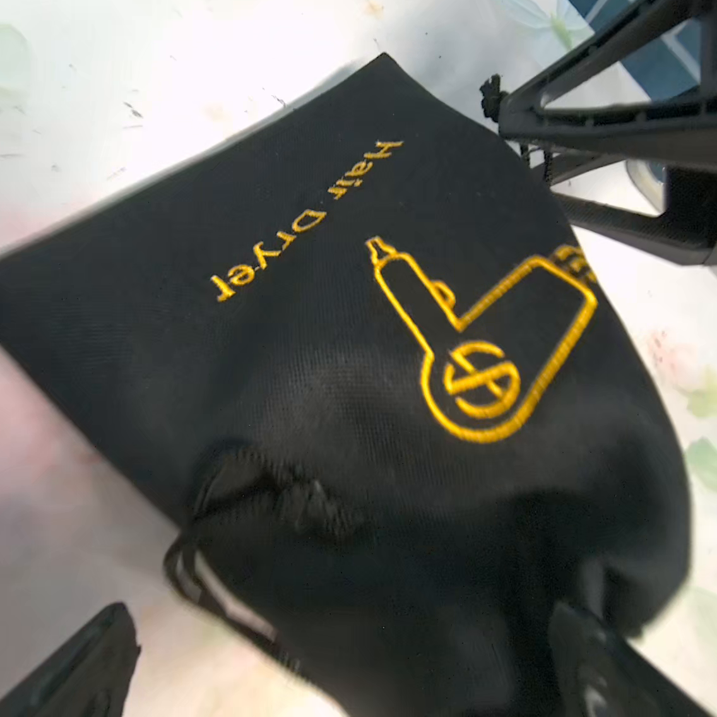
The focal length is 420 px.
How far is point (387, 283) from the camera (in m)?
0.142
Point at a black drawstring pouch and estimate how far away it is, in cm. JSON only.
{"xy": [326, 336], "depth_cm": 13.7}
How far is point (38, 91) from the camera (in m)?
0.180
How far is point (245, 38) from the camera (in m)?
0.223
